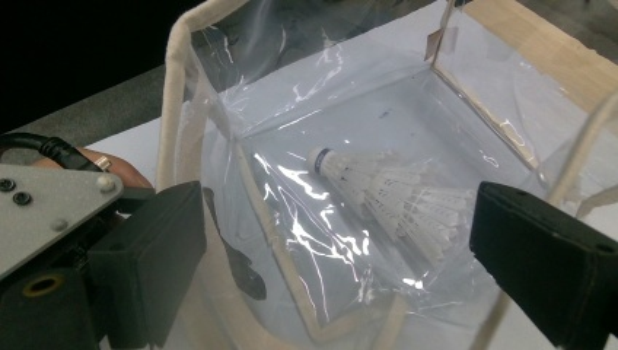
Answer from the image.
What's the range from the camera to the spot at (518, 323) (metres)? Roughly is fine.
The spot at (518, 323) appears at a camera distance of 0.23 metres.
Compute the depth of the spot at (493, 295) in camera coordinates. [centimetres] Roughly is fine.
Relative to the camera, the spot at (493, 295) sits at a depth of 24 centimetres.
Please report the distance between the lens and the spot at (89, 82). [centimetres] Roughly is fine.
From the viewpoint of this photo, the spot at (89, 82) is 109 centimetres away.
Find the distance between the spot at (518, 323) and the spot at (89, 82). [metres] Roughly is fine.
The estimated distance from the spot at (89, 82) to the spot at (518, 323) is 1.32 metres.
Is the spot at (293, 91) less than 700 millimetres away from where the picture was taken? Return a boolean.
true
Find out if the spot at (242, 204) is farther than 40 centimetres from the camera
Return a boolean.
false
